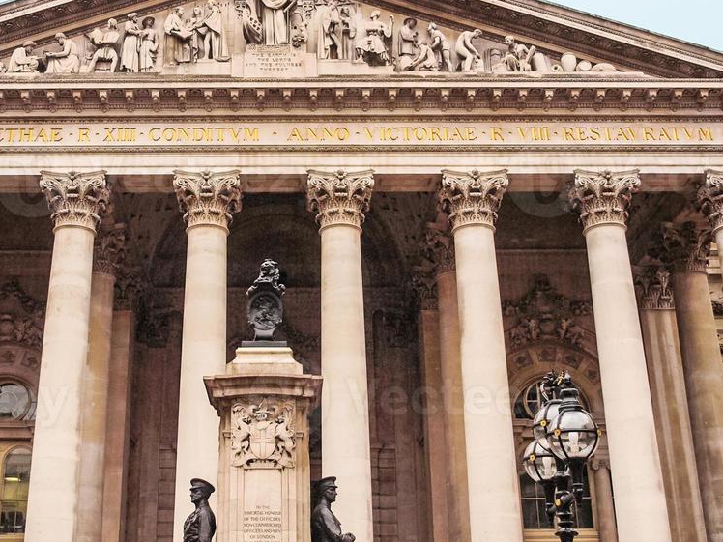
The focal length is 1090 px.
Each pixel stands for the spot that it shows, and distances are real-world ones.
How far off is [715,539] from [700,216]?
8.83 metres

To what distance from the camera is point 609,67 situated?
2970cm

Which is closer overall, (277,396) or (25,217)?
(277,396)

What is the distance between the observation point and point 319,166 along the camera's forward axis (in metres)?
28.2

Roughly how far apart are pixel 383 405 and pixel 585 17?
14108 millimetres

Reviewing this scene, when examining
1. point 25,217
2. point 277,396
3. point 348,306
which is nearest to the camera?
point 277,396

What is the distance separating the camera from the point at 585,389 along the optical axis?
34764 mm

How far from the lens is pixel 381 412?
118ft

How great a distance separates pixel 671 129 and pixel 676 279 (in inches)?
207

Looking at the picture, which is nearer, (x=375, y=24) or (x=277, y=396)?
(x=277, y=396)

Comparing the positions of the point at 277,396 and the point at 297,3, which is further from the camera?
the point at 297,3

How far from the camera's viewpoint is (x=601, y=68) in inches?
1167

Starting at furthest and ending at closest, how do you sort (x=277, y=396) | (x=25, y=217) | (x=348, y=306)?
(x=25, y=217)
(x=348, y=306)
(x=277, y=396)

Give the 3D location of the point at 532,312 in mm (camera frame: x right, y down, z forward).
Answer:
(5354, 1288, 34908)

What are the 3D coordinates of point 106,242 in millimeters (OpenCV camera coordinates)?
(-7284, -793, 30625)

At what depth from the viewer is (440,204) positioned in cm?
2884

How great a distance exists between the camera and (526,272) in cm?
3536

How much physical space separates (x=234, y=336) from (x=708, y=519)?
51.0 ft

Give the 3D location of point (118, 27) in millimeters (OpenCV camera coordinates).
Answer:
(-6680, -6701, 29165)

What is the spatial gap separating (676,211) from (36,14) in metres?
19.0

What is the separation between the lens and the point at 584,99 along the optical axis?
29113 millimetres

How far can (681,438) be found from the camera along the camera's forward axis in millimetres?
31960

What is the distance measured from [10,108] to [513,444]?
51.2 feet
